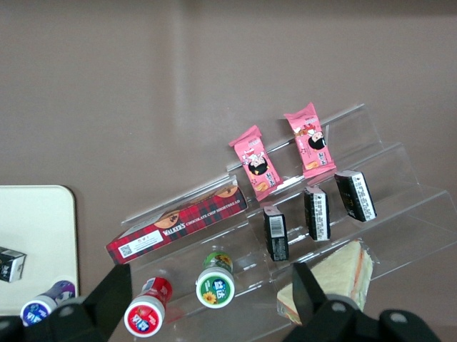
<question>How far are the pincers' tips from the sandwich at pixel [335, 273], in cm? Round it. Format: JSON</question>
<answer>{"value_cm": 27}</answer>
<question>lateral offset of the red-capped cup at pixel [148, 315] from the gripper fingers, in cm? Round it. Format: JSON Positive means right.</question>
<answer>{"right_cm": -11}</answer>
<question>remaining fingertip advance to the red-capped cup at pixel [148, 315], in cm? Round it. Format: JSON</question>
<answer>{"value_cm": 21}</answer>
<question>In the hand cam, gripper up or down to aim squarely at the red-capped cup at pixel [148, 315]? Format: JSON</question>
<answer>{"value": "down"}</answer>
